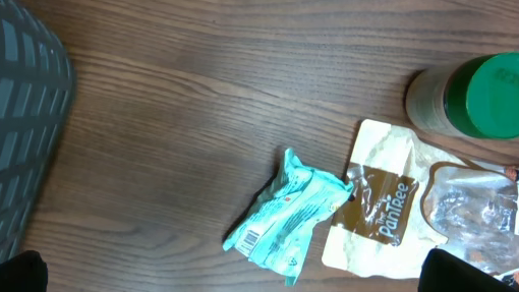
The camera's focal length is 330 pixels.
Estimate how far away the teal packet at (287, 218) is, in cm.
32.7
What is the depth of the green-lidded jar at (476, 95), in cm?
25.8
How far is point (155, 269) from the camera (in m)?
0.35
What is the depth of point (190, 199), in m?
0.34
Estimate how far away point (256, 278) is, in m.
0.35
